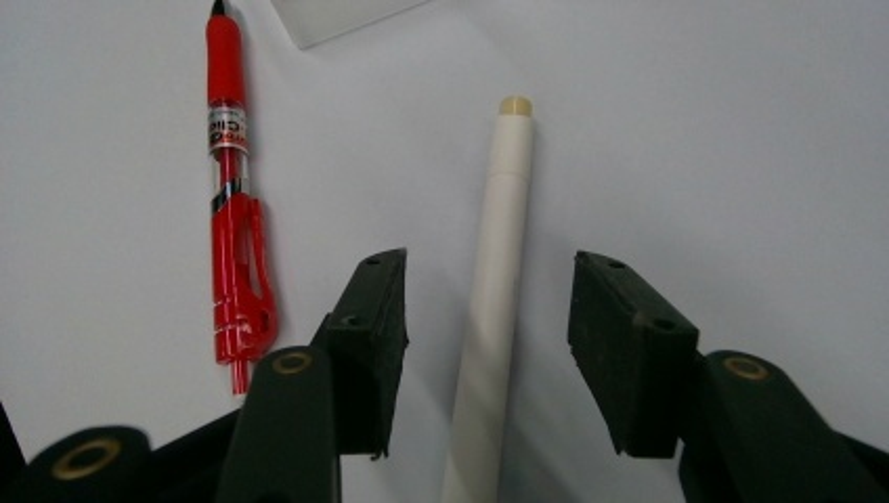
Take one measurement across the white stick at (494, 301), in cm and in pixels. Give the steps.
Actual size: about 1.2 cm
Edges: (471, 298), (515, 304)
Size in pixels = sqrt((515 - 471)^2 + (304 - 298)^2) = 44 px
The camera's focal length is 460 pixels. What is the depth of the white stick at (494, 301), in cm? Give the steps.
Depth = focal length * actual size / size in pixels = 460 * 1.2 / 44 = 12.5 cm
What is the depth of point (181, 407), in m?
0.13
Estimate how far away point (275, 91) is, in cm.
16.2
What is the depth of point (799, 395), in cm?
5.9
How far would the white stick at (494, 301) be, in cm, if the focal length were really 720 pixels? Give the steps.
Depth = focal length * actual size / size in pixels = 720 * 1.2 / 44 = 19.6 cm
